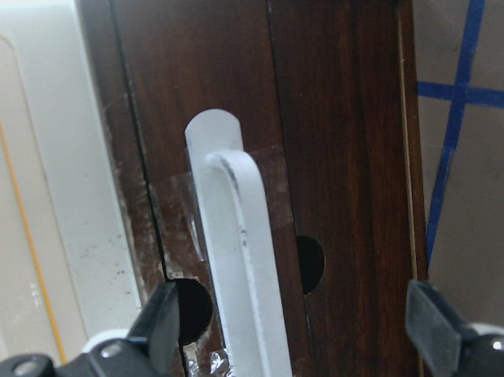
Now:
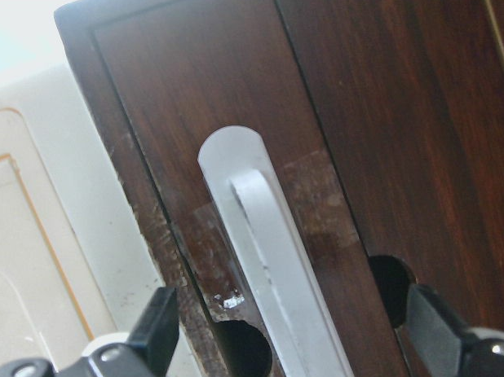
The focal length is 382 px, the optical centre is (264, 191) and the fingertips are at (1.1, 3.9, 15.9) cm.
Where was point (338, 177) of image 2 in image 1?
[287, 169]
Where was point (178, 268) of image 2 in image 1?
[147, 226]
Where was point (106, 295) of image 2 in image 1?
[67, 246]
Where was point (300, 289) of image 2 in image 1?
[265, 252]
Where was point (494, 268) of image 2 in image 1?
[373, 255]
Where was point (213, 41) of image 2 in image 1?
[215, 32]
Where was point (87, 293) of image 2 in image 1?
[48, 242]
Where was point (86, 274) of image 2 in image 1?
[51, 223]
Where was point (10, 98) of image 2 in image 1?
[4, 25]
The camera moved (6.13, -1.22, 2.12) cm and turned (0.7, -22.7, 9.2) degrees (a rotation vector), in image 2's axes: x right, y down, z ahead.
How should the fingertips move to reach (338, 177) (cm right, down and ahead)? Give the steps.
Same point in image 1: (287, 169)
Lens distortion: small
Without the rotation = (287, 169) rotated by (-0.7, 22.7, -9.2) degrees = (447, 155)
Disparity in x = 447 - 338 = 109 px
Pixels from centre = 447 - 264 = 183 px
Depth = (focal length * move right - pixels from centre * move ahead) / disparity = (382 * 6.13 - 183 * 2.12) / 109 = (2341.66 - 387.96) / 109 = 1953.7 / 109 = 17.9 cm
Right of the camera = (x - centre x) * depth / focal length = (338 - 264) * 17.9 / 382 = 3.5 cm
Down from the camera = (y - centre y) * depth / focal length = (177 - 191) * 17.9 / 382 = -0.7 cm
Offset = (right, down, depth) - fingertips = (3.5, -0.7, 17.9) - (1.1, 3.9, 15.9) = (2.4, -4.6, 2.0) cm
Is that point where the fingertips would close? no
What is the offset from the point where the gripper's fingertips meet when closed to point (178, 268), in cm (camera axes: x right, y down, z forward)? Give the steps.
Same point in image 1: (147, 226)
Lens distortion: small
Without the rotation = (147, 226) rotated by (-0.7, 22.7, -9.2) degrees = (308, 235)
Disparity in x = 308 - 178 = 130 px
Pixels from centre = 308 - 264 = 44 px
Depth = (focal length * move right - pixels from centre * move ahead) / disparity = (382 * 6.13 - 44 * 2.12) / 130 = (2341.66 - 93.28) / 130 = 2248.38 / 130 = 17.3 cm
Right of the camera = (x - centre x) * depth / focal length = (178 - 264) * 17.3 / 382 = -3.9 cm
Down from the camera = (y - centre y) * depth / focal length = (268 - 191) * 17.3 / 382 = 3.5 cm
Offset = (right, down, depth) - fingertips = (-3.9, 3.5, 17.3) - (1.1, 3.9, 15.9) = (-5.0, -0.4, 1.4) cm
Is that point where the fingertips would close? no
